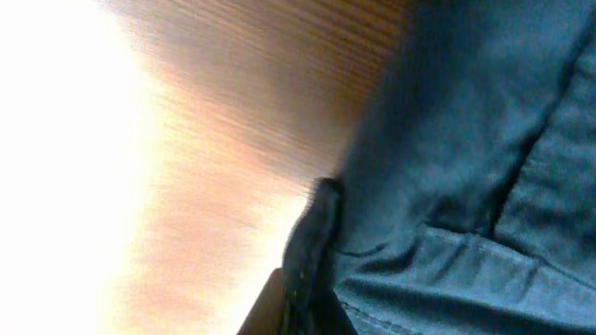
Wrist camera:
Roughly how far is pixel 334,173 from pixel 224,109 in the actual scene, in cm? 4
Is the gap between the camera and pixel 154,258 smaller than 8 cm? No
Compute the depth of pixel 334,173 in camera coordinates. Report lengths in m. 0.12
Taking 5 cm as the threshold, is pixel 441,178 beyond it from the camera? Yes
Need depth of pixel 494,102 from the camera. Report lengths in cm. 11
